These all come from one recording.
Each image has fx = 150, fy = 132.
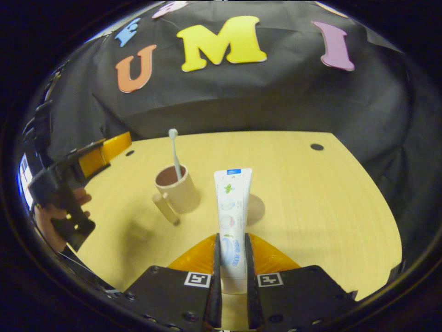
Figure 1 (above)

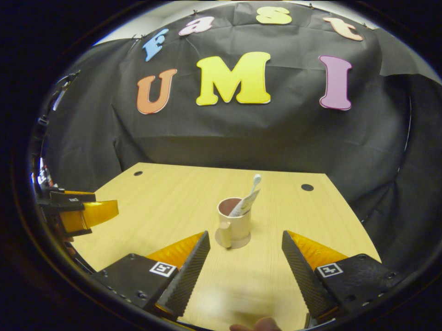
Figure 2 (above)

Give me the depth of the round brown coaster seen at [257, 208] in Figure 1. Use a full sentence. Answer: The z-distance from the camera to the round brown coaster seen at [257, 208] in Figure 1 is 11.9 inches.
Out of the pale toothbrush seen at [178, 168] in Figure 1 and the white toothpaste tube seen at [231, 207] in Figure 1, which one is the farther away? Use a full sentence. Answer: Checking the pale toothbrush seen at [178, 168] in Figure 1 against the white toothpaste tube seen at [231, 207] in Figure 1, the farther from the camera turns out to be the pale toothbrush.
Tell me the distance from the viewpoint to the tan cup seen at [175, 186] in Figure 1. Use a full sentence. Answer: The depth of the tan cup seen at [175, 186] in Figure 1 is 10.4 inches.
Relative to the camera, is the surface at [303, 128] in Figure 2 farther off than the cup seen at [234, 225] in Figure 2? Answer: Yes
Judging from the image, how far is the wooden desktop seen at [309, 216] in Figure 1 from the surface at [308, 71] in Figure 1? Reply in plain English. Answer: Straight-line distance, the wooden desktop seen at [309, 216] in Figure 1 to the surface at [308, 71] in Figure 1: 22.0 inches.
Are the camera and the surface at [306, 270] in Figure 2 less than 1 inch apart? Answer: No
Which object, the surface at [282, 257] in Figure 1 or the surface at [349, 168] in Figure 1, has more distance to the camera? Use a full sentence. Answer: Of the surface at [282, 257] in Figure 1 and the surface at [349, 168] in Figure 1, the camera is farther from the surface at [349, 168] in Figure 1.
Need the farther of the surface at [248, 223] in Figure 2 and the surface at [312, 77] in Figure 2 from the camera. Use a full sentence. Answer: Comparing how far the surface at [248, 223] in Figure 2 and the surface at [312, 77] in Figure 2 are from the camera, the farther is the surface at [312, 77] in Figure 2.
